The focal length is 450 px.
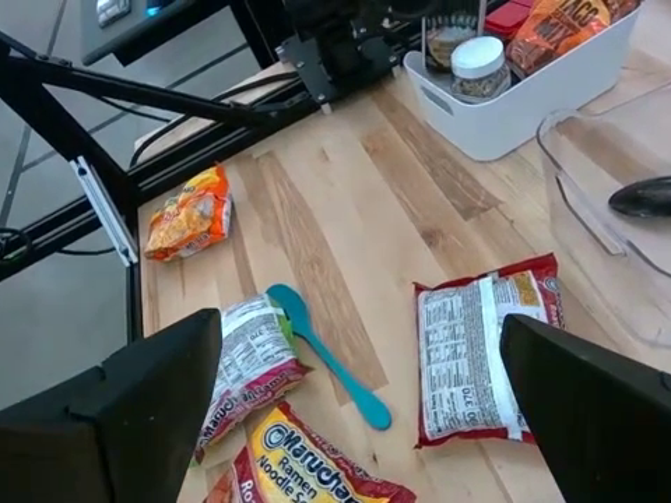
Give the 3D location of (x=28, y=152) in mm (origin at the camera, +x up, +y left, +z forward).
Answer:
(651, 2025, 2925)

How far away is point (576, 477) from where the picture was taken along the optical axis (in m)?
0.08

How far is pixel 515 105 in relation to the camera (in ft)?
1.43

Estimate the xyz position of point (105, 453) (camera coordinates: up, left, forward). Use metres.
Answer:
(-0.027, 0.031, 0.059)

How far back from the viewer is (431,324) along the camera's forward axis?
36.4 centimetres

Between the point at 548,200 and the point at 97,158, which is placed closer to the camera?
the point at 548,200

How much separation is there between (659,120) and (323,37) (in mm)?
391

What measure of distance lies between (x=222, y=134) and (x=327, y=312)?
35.5 cm

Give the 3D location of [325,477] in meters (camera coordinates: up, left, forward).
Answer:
(-0.158, 0.007, 0.316)

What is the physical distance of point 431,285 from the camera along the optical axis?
420mm

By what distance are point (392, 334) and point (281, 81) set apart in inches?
18.95

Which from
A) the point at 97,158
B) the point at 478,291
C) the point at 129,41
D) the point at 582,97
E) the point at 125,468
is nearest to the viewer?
the point at 125,468

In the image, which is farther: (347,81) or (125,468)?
(347,81)

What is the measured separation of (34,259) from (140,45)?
21.91 inches

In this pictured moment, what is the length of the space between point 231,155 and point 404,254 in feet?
1.08

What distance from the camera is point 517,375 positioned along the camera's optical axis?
99 mm

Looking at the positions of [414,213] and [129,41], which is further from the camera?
[129,41]

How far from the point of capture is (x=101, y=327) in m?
1.77

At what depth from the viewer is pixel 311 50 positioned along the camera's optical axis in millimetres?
699

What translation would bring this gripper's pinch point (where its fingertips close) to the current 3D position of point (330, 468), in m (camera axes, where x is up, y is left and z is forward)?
(-0.135, 0.011, 0.212)

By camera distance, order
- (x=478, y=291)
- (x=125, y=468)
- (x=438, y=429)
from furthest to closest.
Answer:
(x=478, y=291) → (x=438, y=429) → (x=125, y=468)

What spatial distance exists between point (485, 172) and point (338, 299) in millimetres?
202

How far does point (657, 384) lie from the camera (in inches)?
2.73

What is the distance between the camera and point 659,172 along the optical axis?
0.41 metres

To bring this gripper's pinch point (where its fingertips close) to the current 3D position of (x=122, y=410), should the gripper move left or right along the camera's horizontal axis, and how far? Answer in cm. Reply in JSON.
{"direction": "left", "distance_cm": 3.7}

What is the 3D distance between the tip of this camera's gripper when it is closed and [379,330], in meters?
0.31

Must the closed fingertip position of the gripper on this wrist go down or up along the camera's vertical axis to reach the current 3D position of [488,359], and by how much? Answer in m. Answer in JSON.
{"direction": "down", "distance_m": 0.057}
